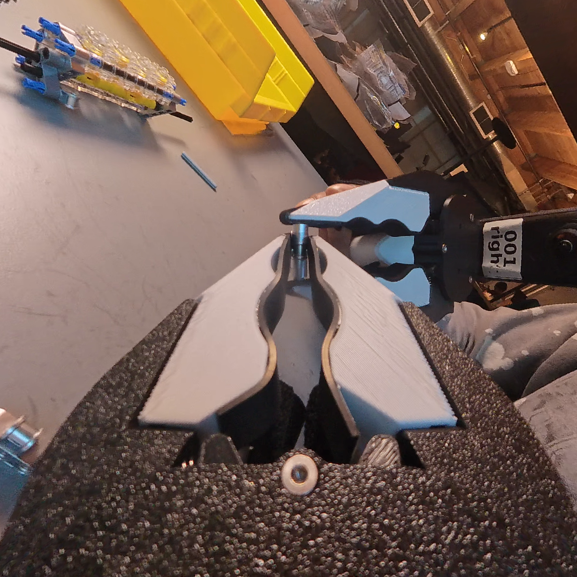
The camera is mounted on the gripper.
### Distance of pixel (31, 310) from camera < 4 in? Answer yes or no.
No.

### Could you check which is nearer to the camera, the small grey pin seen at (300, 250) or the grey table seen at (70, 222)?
The small grey pin.

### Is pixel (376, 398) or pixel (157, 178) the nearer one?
Pixel (376, 398).

